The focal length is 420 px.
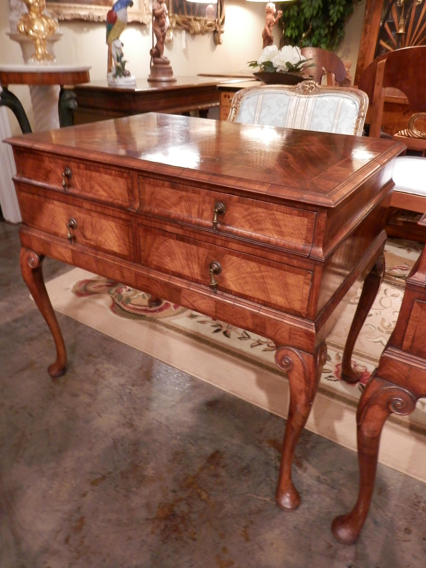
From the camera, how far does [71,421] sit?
1.52 meters

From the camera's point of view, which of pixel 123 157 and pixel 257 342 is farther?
pixel 257 342

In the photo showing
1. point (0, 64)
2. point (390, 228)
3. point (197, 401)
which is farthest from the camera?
point (390, 228)

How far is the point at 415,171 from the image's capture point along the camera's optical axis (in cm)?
212

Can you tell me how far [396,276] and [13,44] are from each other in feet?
9.50

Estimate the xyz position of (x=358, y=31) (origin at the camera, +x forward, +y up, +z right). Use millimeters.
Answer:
(6094, 3626, 2098)

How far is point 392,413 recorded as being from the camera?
0.95 metres

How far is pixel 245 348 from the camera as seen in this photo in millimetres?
1905

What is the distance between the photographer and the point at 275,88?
1.99 m

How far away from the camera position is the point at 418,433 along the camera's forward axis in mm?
1481

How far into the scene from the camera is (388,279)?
2445mm

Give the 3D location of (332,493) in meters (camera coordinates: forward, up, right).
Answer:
(1.27, -0.63, 0.36)

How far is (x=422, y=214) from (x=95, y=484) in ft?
8.24

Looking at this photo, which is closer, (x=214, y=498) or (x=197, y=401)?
(x=214, y=498)

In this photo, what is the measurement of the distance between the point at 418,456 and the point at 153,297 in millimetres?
1366

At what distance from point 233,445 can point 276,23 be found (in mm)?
6365

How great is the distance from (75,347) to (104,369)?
0.22 m

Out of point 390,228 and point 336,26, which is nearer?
point 390,228

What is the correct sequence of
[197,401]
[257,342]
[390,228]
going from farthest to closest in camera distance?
[390,228]
[257,342]
[197,401]

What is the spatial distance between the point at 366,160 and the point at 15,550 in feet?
4.48

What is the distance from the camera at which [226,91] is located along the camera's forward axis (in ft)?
10.3

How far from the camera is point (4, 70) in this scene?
7.55 feet

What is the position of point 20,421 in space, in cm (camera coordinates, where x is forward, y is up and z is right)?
(151, -49, -68)
